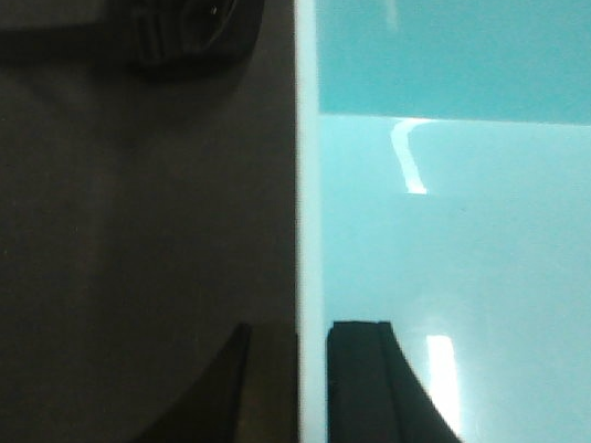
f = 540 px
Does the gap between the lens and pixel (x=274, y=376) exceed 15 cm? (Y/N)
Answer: N
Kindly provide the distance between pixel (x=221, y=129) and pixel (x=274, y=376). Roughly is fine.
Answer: 54 cm
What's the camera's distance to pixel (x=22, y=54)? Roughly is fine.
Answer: 67 cm
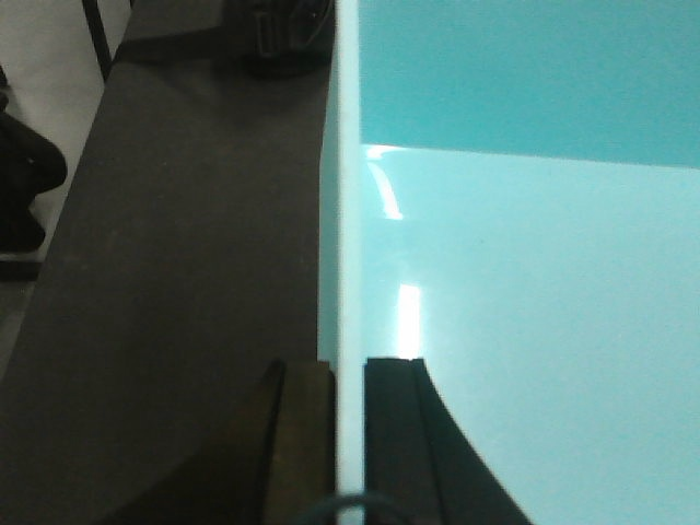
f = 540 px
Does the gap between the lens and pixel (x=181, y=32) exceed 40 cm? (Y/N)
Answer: Y
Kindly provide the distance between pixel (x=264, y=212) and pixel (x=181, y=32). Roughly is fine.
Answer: 36 cm
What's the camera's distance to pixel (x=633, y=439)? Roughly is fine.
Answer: 20 cm
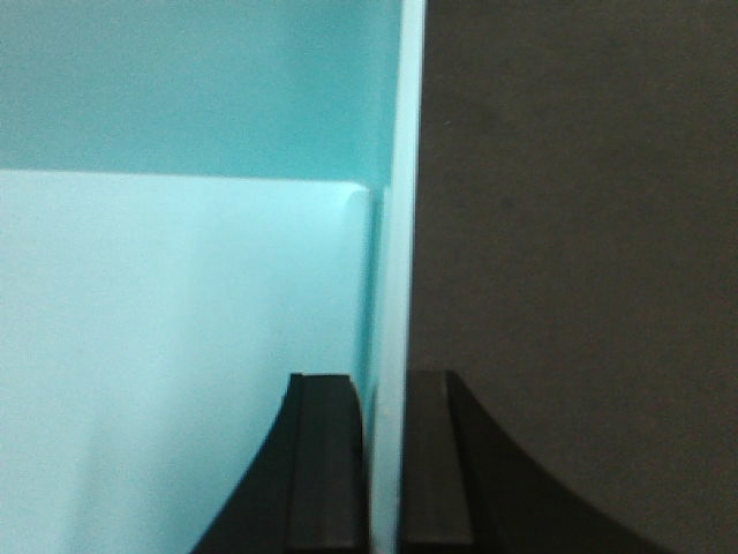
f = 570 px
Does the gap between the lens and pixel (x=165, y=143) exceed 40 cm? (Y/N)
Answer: N
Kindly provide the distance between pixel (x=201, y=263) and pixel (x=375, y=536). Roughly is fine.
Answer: 15 cm
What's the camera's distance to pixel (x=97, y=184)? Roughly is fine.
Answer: 23 cm
